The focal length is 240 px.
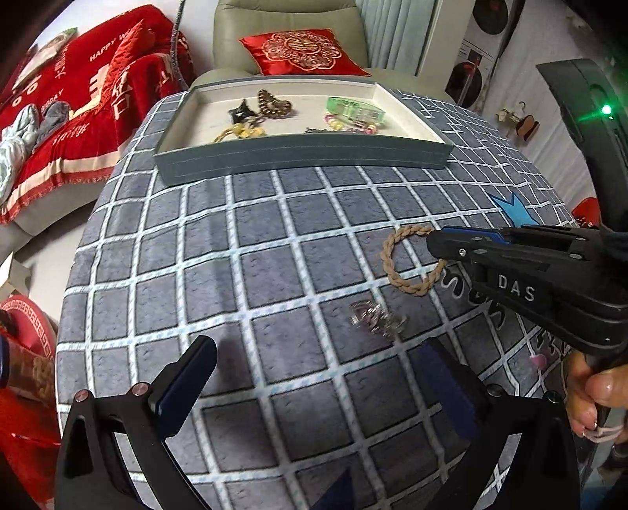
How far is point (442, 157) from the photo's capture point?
0.217 metres

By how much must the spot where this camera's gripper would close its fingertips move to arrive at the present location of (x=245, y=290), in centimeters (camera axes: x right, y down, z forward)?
(-4.2, -2.2, 0.6)

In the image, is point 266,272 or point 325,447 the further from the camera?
point 266,272

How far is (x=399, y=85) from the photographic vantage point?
0.693 m

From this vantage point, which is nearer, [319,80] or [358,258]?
[358,258]

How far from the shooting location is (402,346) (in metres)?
0.128

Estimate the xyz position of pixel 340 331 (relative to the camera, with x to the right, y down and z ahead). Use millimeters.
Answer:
(13, 35, 130)

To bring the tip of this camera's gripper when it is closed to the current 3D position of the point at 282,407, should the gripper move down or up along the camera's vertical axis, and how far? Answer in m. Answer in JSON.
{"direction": "down", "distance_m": 0.034}

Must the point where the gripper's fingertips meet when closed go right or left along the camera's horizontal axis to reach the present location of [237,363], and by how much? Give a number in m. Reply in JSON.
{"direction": "left", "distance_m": 0.041}

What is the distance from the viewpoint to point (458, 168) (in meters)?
0.247

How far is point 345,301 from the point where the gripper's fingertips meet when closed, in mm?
25

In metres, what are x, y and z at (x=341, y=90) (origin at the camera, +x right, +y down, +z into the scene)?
(0.039, -0.284, 0.311)

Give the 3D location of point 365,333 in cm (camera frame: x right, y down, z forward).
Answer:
(2.7, 3.6, 13.1)

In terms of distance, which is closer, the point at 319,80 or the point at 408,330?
the point at 408,330

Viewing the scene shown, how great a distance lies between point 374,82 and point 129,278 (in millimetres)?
420

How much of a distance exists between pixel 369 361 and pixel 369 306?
0.032 metres

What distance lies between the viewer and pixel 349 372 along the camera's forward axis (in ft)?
0.390

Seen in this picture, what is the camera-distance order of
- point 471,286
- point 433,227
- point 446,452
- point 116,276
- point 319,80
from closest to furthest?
point 446,452
point 116,276
point 471,286
point 433,227
point 319,80

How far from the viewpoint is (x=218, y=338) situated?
0.394 ft

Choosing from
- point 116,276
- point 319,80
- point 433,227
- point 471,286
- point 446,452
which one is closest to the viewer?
point 446,452

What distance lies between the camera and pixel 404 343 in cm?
13.0

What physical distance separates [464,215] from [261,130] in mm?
217

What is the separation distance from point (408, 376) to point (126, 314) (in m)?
0.177

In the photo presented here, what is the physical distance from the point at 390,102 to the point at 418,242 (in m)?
0.262

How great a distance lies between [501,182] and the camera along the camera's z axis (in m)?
0.257

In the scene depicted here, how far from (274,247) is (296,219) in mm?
28

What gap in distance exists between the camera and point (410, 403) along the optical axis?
0.365 ft
